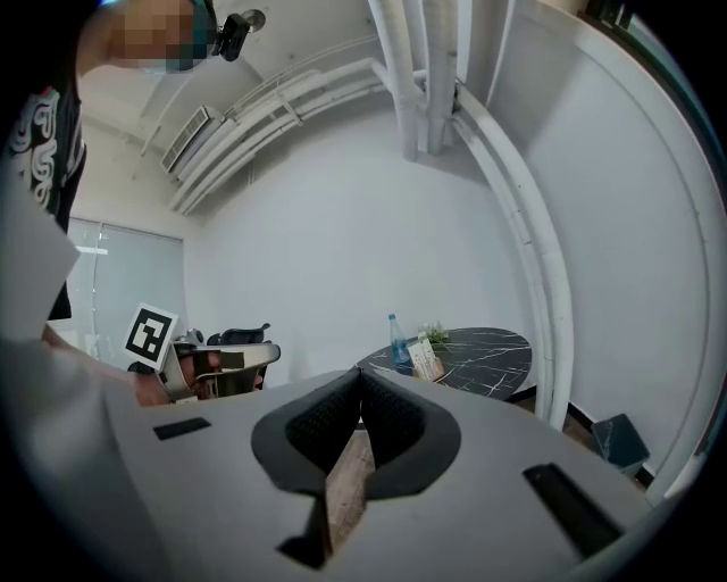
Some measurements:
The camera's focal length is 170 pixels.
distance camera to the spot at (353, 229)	47 in.
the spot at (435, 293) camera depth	41 in.
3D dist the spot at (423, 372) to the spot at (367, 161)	58 in.
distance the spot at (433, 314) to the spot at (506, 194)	31 in.
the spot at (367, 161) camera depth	47 in.
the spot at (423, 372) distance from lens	20 in.
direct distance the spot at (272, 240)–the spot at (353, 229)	31 in.
